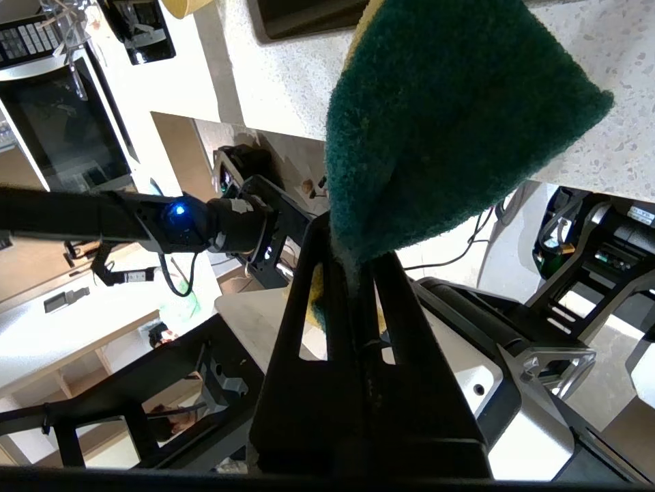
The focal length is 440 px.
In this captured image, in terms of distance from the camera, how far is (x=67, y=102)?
3.979 feet

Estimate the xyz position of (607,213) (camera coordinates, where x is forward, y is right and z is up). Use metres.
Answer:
(0.914, 0.564, 0.065)

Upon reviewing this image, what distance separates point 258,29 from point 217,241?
29.5cm

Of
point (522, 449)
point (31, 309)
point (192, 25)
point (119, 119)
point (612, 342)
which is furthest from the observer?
point (31, 309)

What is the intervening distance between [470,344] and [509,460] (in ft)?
0.370

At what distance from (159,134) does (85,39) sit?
296 mm

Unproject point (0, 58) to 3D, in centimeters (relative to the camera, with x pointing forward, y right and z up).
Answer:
(107.6, -84.1, 48.2)

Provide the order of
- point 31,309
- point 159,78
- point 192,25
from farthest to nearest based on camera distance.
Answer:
point 31,309 > point 159,78 > point 192,25

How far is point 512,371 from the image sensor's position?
1.480ft

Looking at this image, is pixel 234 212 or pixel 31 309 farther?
pixel 31 309

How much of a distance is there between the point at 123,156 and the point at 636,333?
4.883 feet

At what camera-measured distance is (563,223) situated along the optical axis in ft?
3.262

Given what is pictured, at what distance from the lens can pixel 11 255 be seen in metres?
2.743

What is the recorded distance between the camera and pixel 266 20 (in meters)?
0.480

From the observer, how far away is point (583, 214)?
3.128ft

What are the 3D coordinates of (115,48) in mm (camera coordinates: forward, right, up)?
(997, -495, 462)

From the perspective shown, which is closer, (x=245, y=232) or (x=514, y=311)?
(x=245, y=232)

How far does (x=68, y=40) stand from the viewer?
1093 millimetres

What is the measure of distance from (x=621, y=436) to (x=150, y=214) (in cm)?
113.4

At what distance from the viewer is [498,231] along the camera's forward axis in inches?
44.59

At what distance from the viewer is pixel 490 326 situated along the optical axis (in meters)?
0.557

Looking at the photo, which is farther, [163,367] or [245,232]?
[245,232]

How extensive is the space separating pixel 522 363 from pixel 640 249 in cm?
54.9
